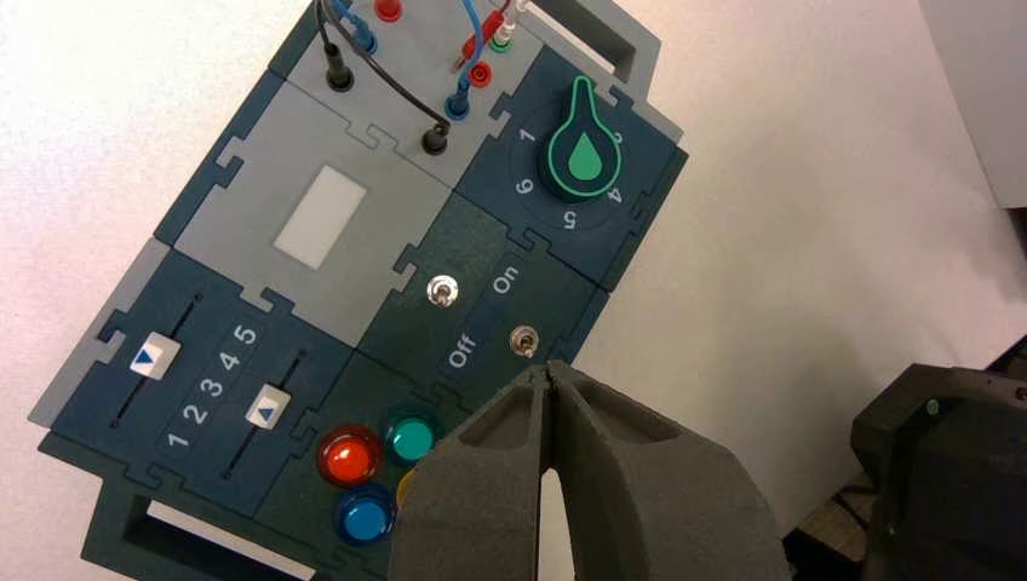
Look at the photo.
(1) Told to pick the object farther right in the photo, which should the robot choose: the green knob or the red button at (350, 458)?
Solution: the green knob
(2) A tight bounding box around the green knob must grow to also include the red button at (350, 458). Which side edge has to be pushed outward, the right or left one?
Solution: left
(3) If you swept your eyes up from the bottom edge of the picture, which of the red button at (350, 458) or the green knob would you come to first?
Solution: the red button
